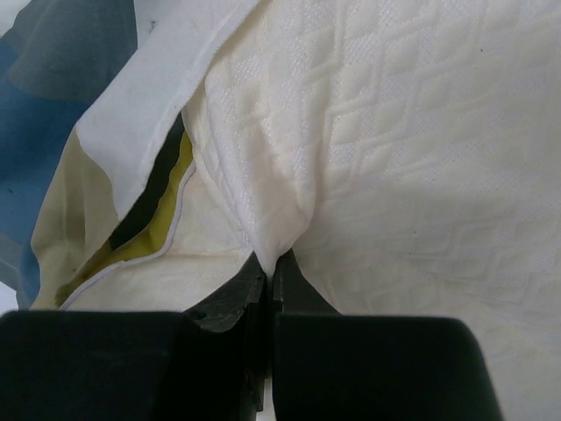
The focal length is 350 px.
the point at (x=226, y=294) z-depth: 9 cm.
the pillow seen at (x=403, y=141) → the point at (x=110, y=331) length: 13 cm.
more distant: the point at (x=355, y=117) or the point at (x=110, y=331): The point at (x=355, y=117).
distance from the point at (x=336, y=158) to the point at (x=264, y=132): 3 cm.
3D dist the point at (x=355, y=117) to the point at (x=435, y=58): 4 cm.
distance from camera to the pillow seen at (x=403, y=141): 14 cm.
